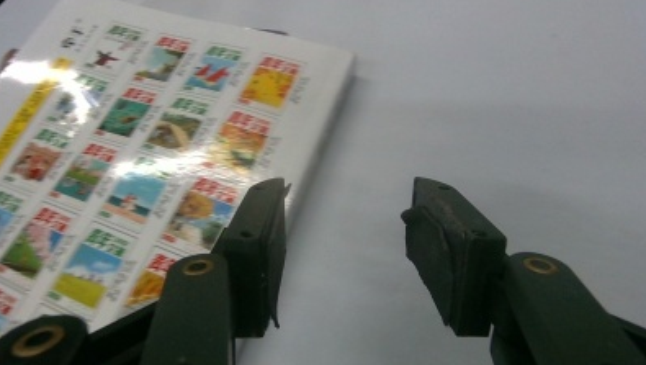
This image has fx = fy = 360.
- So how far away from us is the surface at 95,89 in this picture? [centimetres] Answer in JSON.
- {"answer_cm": 18.6}
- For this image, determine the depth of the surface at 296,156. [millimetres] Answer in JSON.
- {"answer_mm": 163}
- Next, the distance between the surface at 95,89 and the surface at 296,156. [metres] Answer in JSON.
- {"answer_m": 0.118}
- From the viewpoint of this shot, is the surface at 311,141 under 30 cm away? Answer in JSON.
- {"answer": true}
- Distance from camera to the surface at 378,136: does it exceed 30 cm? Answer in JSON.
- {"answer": false}
